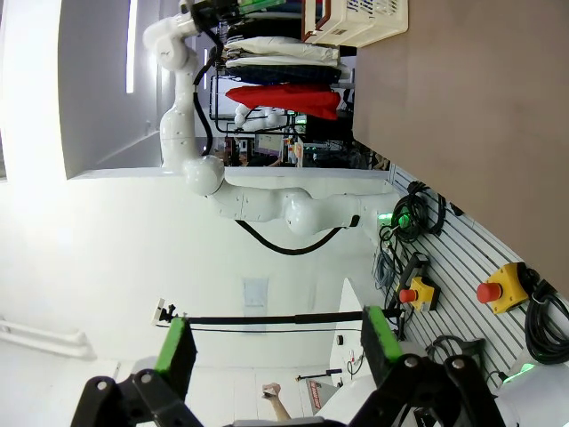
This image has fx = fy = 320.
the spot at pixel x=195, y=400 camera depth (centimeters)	214.3
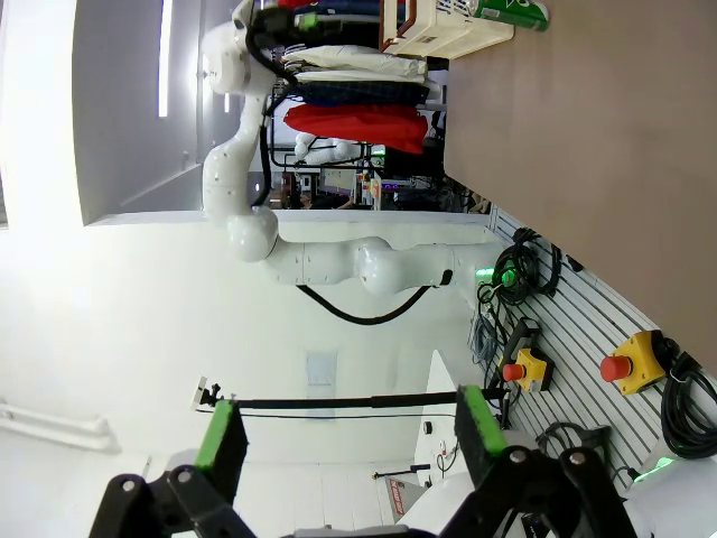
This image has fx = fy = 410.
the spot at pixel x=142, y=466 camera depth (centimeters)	233.3
